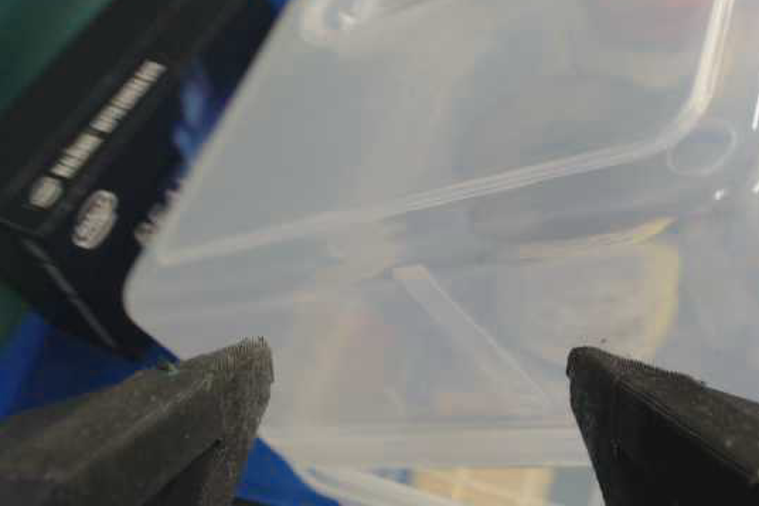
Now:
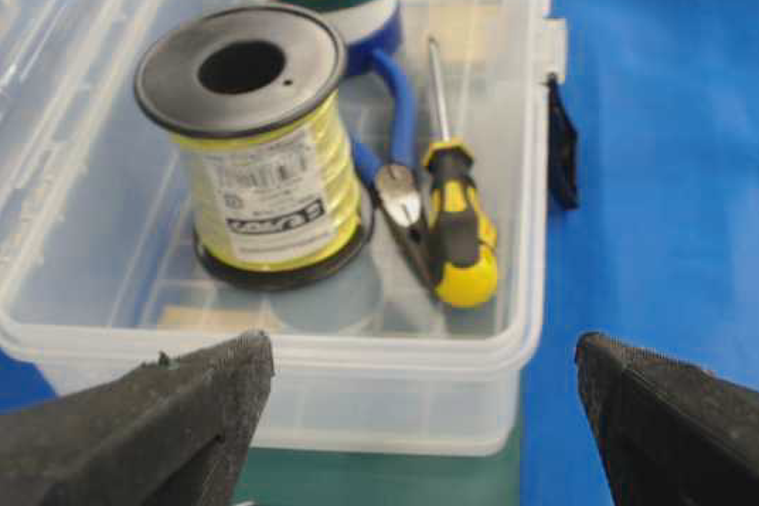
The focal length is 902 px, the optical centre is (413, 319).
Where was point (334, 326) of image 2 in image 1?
hidden
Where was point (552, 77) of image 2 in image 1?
out of view
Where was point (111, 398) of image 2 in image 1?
on the gripper
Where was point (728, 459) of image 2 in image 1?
on the gripper
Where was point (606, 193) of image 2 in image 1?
out of view
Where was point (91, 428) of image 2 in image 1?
on the gripper
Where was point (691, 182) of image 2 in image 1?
out of view
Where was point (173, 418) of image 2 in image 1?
on the gripper
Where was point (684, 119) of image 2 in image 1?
out of view
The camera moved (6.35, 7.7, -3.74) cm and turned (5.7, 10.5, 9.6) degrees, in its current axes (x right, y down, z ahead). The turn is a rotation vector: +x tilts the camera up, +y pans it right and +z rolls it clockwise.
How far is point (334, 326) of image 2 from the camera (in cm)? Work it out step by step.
Same point in image 1: hidden, so can't triangulate
Estimated depth ≈ 38.8 cm
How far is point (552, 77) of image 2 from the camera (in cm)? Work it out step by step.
Same point in image 1: out of view, so can't triangulate
Estimated depth ≈ 36.9 cm
